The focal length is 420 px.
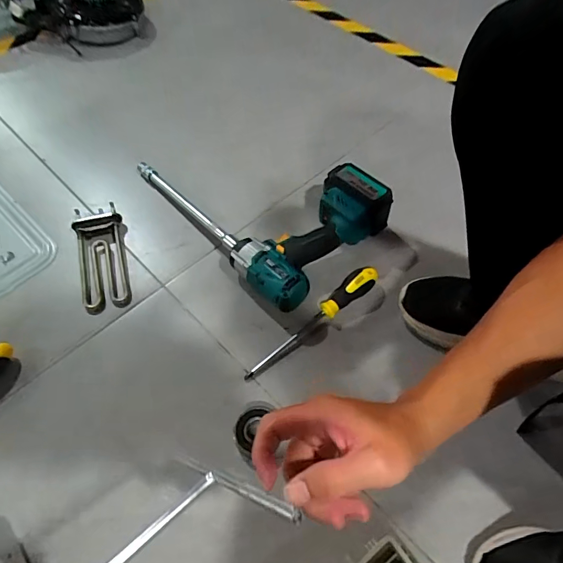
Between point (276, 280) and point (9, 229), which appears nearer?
point (276, 280)

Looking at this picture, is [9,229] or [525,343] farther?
[9,229]

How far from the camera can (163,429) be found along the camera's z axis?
1.673 ft

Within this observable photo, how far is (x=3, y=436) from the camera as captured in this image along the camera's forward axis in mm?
509

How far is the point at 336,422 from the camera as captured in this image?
27.1cm

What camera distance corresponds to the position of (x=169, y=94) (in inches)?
33.26

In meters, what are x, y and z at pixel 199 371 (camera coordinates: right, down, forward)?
(-0.110, 0.121, 0.564)

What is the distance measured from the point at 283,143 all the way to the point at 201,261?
1.274ft

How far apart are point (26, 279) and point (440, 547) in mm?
659

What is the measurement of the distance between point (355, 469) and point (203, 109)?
80.9 cm

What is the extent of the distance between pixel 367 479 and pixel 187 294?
1.431 ft

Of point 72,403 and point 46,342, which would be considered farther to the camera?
point 46,342

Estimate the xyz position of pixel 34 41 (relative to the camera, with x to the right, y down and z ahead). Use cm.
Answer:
(-55.7, -54.1, 94.7)

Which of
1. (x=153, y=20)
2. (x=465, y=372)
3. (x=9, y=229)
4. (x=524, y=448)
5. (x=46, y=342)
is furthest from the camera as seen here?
(x=153, y=20)

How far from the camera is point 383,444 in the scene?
0.860 ft

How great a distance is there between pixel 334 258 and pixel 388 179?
261mm

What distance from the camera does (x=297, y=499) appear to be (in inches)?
9.90

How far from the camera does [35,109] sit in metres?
0.853

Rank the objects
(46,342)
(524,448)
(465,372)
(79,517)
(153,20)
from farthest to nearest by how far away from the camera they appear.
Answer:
(153,20)
(46,342)
(524,448)
(79,517)
(465,372)

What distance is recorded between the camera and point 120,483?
1.611ft

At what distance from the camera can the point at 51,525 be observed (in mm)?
466

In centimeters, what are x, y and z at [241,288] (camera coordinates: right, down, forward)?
(-5.9, 1.0, 62.5)

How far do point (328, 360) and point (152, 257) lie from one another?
319 mm
